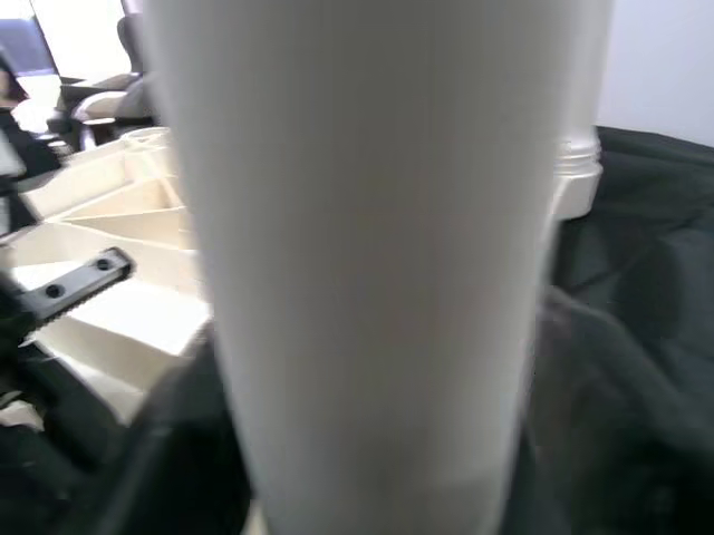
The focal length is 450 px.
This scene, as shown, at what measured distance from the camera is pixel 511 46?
0.04 metres

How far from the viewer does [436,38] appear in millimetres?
42

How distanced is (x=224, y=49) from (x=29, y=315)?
0.15 m

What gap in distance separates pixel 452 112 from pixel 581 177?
35.0 cm

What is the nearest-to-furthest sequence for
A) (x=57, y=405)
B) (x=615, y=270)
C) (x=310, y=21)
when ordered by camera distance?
(x=310, y=21)
(x=57, y=405)
(x=615, y=270)

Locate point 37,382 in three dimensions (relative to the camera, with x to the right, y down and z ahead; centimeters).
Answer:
(-10.3, 3.9, 14.8)

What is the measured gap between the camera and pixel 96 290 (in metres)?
0.18

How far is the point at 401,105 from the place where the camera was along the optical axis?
0.147 feet

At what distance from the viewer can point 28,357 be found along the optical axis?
15.0 cm

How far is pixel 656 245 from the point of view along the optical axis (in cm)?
31.2

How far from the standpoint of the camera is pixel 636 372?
6.2cm

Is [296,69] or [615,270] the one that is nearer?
[296,69]

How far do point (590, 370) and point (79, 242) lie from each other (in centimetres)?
39.3

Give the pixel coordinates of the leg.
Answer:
(368,255)

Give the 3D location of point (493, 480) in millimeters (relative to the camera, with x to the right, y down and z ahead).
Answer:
(19, 31, 63)

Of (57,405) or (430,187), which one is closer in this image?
(430,187)

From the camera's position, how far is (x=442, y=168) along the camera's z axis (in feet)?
0.16
